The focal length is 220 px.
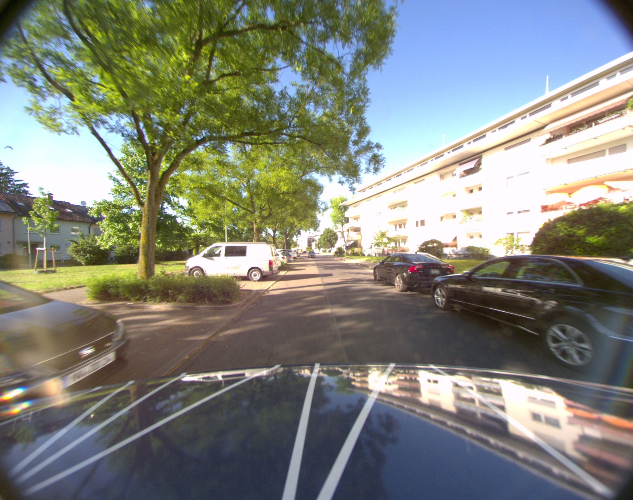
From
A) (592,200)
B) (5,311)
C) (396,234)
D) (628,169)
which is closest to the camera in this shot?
(5,311)

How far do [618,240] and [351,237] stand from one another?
4141cm

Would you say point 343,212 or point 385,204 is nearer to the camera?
point 385,204

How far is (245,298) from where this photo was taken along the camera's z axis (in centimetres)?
767

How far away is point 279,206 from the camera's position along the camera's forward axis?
1541 cm

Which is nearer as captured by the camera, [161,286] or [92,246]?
[161,286]

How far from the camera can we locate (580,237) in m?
7.35

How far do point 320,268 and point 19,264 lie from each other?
104 ft

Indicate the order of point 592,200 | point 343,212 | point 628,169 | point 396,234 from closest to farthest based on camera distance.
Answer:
1. point 628,169
2. point 592,200
3. point 396,234
4. point 343,212

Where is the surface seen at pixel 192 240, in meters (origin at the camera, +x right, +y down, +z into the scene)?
(-19.07, -1.83, 33.74)

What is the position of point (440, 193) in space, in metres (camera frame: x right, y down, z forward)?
(16.20, -7.68, 29.27)

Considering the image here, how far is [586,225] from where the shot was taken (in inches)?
288

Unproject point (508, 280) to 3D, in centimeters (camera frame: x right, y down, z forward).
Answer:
(327, 47, 380)

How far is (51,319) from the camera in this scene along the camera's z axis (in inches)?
106

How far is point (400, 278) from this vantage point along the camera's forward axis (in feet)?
25.8

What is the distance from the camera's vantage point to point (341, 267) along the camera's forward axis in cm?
1936

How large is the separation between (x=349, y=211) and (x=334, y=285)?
135ft

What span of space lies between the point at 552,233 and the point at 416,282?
576 centimetres

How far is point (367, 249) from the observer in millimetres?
45057

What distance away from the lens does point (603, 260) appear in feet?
22.9

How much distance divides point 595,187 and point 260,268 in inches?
910

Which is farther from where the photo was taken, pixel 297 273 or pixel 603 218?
pixel 297 273

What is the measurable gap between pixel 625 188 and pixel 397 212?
21.6 metres
